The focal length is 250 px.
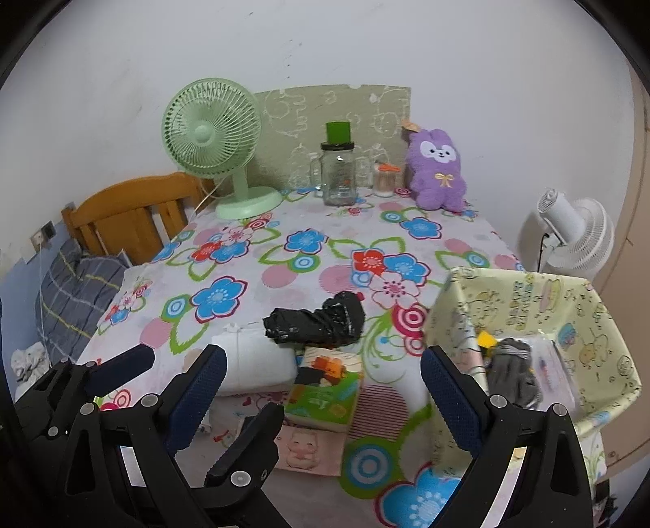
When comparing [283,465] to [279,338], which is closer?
[283,465]

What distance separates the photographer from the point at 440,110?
0.481 metres

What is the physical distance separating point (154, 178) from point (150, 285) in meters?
0.480

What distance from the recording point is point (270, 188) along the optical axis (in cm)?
62.0

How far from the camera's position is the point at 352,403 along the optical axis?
186 mm

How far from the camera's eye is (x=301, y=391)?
195 millimetres

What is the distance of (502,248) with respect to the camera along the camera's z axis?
0.381m

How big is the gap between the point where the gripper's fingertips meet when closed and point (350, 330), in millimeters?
120

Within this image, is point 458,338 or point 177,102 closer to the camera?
point 458,338

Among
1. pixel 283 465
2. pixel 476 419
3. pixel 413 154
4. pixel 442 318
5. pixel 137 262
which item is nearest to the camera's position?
pixel 476 419

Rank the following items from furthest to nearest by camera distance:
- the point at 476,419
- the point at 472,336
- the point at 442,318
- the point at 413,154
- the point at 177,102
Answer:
1. the point at 413,154
2. the point at 177,102
3. the point at 442,318
4. the point at 472,336
5. the point at 476,419

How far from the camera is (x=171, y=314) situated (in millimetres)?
308

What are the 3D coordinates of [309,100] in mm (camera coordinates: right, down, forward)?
(-33, -445, 509)

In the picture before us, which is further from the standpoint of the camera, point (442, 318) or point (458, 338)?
point (442, 318)

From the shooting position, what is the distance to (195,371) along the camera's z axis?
86mm

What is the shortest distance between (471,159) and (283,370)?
0.690 meters

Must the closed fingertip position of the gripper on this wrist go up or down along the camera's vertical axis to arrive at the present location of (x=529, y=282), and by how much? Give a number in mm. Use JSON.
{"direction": "up", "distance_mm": 33}

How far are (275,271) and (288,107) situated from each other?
45.1 centimetres

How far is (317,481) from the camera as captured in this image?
150 millimetres

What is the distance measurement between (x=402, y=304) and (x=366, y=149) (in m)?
0.461

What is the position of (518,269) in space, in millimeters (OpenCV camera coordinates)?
(332, -15, 330)

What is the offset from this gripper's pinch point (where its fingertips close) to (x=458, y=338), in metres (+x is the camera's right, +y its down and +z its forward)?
(0.090, 0.004, 0.019)

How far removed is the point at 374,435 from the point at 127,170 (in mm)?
1000

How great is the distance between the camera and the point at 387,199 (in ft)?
1.835

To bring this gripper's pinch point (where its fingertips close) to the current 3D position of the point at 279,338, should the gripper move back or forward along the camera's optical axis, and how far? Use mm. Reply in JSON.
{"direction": "forward", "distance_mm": 88}

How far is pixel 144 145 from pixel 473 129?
0.985 m

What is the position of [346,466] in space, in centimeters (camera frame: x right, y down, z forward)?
(1.9, 15.1, 16.0)
